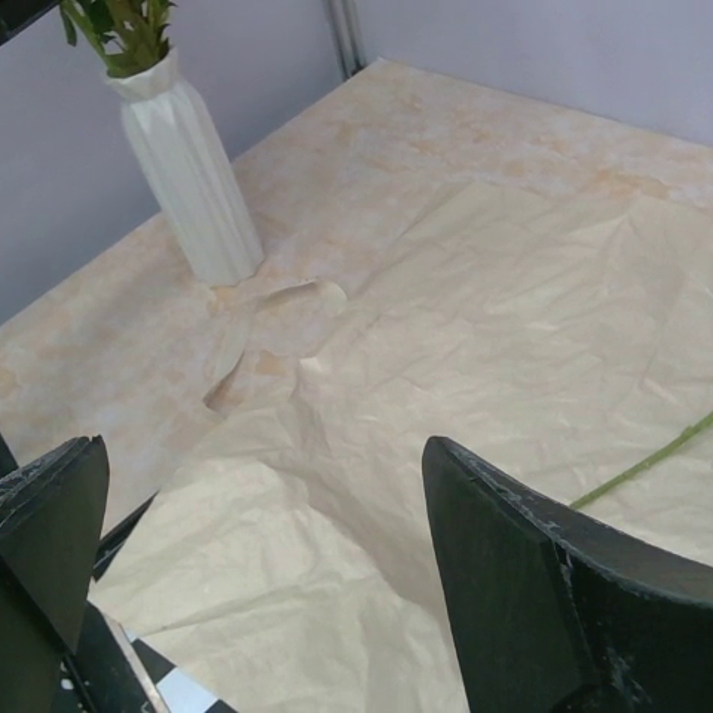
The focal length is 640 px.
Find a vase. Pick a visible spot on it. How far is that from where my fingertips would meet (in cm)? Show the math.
Where the fingertips would meet: pixel (259, 449), depth ~ 14.9 cm
Vase: pixel (168, 127), depth ~ 55.6 cm
Forward = object depth - fingertip depth = 55.6 - 14.9 = 40.7 cm
Right of the fingertips ~ -9.0 cm
Down from the fingertips ~ -22.4 cm
Total distance = sqrt(forward**2 + right**2 + down**2) = sqrt(40.7**2 + (-9.0)**2 + (-22.4)**2) = 47.3 cm
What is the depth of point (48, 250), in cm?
83.5
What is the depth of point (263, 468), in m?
0.481
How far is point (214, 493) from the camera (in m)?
0.478
